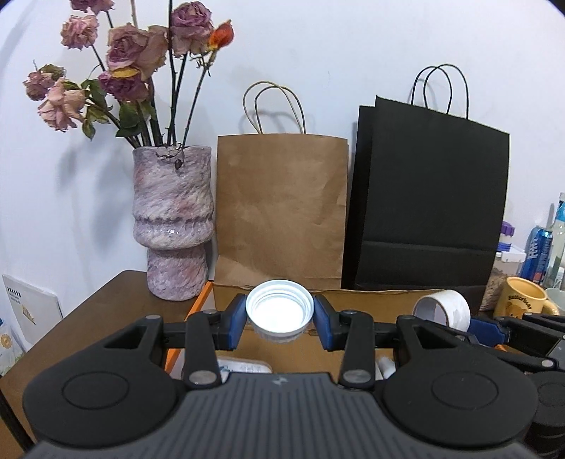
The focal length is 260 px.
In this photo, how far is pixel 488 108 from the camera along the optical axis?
0.37m

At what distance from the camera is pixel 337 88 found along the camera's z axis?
15.57 inches

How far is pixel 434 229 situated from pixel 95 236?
2.216 ft

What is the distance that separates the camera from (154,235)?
0.35 meters

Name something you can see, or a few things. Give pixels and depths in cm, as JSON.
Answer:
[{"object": "dark brown tabletop", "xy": [88, 318], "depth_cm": 31.0}, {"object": "round white threaded plastic lid", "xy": [280, 313], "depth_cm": 13.4}, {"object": "marbled pink-and-purple ceramic vase", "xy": [175, 226], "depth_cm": 35.4}, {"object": "plain brown paper bag", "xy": [281, 208], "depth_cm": 39.4}, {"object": "tall black paper bag", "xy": [429, 198], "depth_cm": 33.0}]

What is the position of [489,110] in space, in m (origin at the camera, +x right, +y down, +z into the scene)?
(0.434, -0.261, 0.373)

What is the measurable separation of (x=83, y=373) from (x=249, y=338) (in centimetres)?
29.5

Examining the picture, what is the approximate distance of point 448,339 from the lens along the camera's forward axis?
0.07m

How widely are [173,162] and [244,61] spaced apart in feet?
0.76

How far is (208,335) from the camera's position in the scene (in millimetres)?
83

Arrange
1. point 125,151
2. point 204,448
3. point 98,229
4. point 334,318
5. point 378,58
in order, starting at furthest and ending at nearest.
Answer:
point 98,229 > point 125,151 > point 378,58 > point 334,318 > point 204,448

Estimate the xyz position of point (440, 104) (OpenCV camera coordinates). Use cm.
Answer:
(30.0, -24.7, 38.7)

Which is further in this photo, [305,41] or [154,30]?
[305,41]

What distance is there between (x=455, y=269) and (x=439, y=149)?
7.40 inches

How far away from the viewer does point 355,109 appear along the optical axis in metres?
0.40

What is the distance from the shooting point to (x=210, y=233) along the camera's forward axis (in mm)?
403

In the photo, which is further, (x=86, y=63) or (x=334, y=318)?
(x=86, y=63)

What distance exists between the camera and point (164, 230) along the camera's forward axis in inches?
13.74
